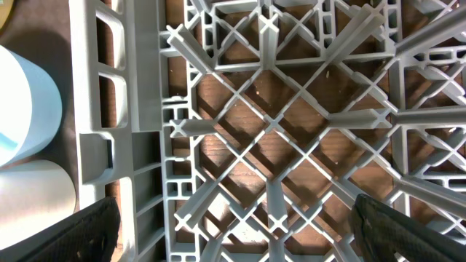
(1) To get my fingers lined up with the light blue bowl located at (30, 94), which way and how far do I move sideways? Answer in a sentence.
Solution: The sideways correction needed to align the end effector with the light blue bowl located at (30, 94) is 6.7 in to the left.
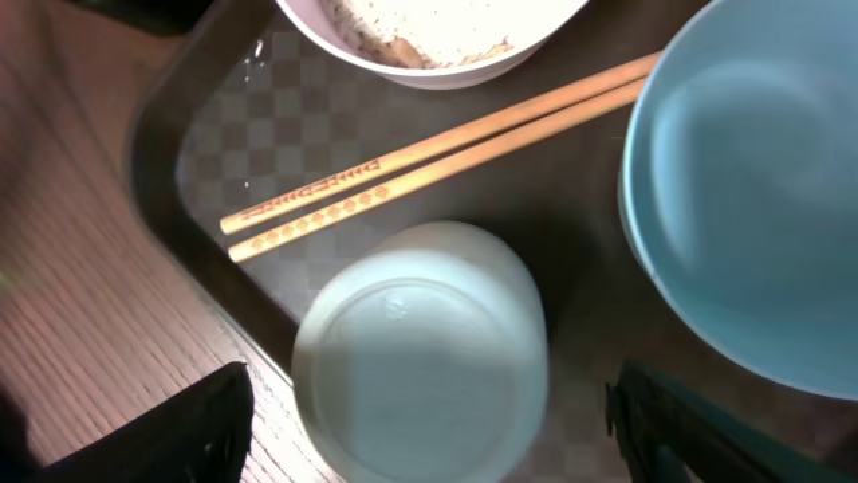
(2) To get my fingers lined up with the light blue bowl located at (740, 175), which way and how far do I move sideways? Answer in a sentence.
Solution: The sideways correction needed to align the end effector with the light blue bowl located at (740, 175) is 4.6 in to the right.
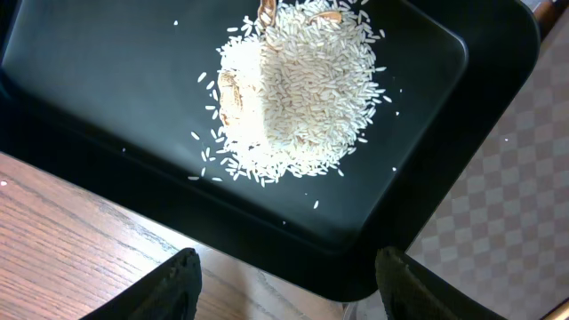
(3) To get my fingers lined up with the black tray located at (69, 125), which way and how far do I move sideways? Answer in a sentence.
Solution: The sideways correction needed to align the end effector with the black tray located at (69, 125) is 5.3 in to the left.
